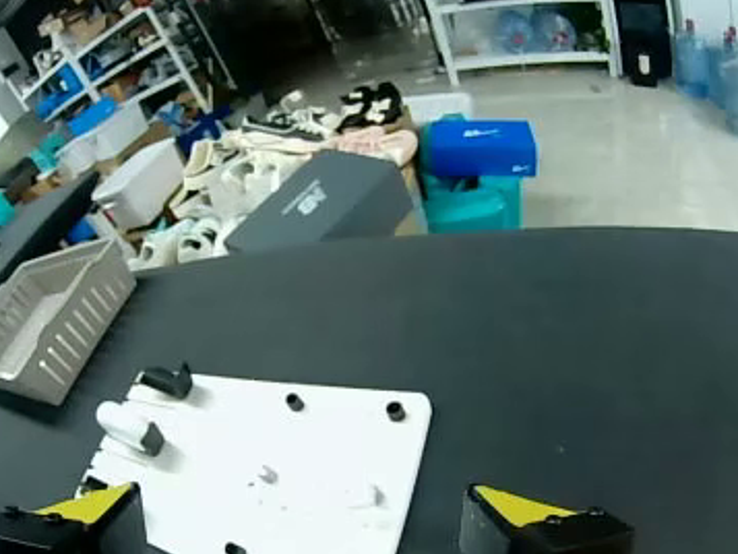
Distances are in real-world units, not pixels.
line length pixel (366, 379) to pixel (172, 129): 11 ft.
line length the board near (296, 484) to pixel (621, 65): 10 ft.
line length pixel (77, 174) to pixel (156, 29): 5 ft.
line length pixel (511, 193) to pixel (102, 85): 13 ft.
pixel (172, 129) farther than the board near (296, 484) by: 9 ft.
